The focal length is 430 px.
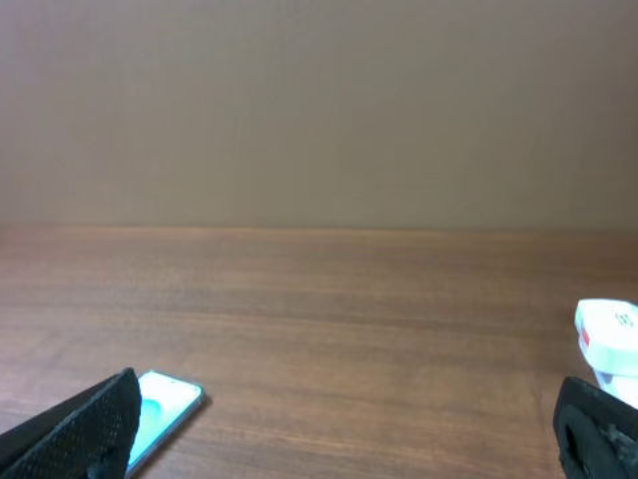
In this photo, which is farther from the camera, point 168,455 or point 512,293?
point 512,293

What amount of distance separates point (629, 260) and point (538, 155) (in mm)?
165

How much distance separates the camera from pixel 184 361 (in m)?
0.41

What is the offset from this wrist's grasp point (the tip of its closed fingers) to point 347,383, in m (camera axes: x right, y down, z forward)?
(0.018, 0.085, 0.262)

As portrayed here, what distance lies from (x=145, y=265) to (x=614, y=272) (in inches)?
23.11

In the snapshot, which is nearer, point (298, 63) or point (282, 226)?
point (298, 63)

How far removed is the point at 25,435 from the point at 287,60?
0.56 meters

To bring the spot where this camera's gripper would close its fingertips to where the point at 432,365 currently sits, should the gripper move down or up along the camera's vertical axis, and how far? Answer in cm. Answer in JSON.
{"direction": "down", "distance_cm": 7.3}

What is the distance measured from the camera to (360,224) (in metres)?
0.64

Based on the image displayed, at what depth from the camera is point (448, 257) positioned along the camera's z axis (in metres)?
0.53

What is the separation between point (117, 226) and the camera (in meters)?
0.76

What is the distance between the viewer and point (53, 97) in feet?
2.23

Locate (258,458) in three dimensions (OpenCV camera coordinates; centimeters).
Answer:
(-4.1, 15.2, 30.2)

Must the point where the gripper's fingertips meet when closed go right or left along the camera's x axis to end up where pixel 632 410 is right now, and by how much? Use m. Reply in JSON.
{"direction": "right", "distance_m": 0.049}

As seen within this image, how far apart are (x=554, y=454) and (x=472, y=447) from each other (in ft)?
0.17

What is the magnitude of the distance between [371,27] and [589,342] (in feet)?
1.38

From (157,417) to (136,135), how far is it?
470mm

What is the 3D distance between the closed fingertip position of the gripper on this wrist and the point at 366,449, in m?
0.23

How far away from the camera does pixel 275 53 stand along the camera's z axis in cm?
56.6

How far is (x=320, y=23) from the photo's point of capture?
53.5 centimetres

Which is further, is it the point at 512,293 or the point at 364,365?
the point at 512,293

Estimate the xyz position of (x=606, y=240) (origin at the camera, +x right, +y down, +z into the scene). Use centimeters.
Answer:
(37.1, 0.1, 52.8)

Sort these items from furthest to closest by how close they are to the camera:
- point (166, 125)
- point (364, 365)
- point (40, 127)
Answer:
1. point (40, 127)
2. point (166, 125)
3. point (364, 365)

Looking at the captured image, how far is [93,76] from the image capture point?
2.123ft

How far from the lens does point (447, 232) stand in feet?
1.96

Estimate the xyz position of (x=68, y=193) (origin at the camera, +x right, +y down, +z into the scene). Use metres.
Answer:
(-0.422, -0.078, 0.755)

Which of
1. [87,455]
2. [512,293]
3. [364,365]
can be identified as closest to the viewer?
[87,455]
